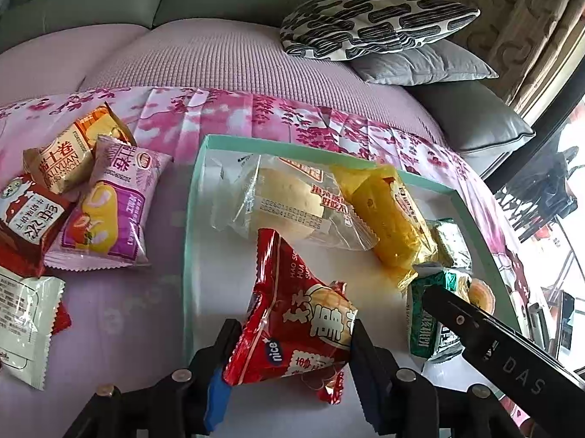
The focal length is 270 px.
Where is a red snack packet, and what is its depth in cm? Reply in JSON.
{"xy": [297, 320], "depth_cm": 10.3}
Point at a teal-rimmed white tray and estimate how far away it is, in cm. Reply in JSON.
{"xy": [189, 242], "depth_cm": 13.3}
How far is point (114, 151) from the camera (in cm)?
13.2
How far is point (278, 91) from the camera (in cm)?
32.0
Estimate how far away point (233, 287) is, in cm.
15.4
